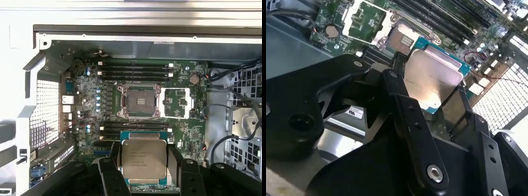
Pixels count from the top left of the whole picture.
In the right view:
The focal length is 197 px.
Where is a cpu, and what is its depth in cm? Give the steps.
Pixel: (430, 76)
Opposite edges: (406, 62), (453, 91)
Span in the image = sqrt((453 - 406)^2 + (91 - 62)^2) = 55 px
Real span: about 4.0 cm
Depth = focal length * real span / span in the image = 197 * 4.0 / 55 = 14.3 cm
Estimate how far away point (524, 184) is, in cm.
9.0
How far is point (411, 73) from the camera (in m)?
0.134
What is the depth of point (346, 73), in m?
0.092
